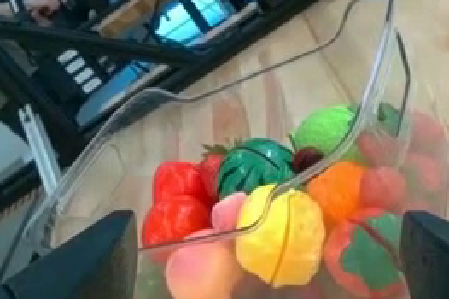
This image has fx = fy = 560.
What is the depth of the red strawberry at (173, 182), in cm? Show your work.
Actual size ≈ 4.0 cm
Opposite edges: (154, 182), (204, 183)
Size in pixels = √((204 - 154)² + (183 - 182)²) = 50 px
Distance = focal length × actual size / size in pixels = 560 × 4.0 / 50 = 44.8 cm
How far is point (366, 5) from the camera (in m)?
0.607
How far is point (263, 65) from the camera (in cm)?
65.5
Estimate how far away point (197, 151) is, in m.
0.578
